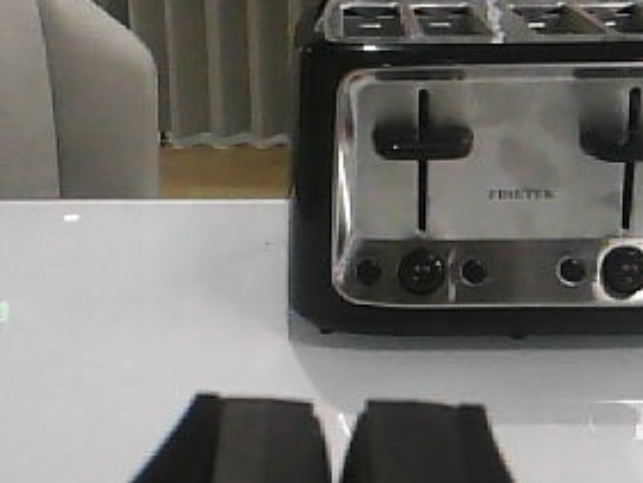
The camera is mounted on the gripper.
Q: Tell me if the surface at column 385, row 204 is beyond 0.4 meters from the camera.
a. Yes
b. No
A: a
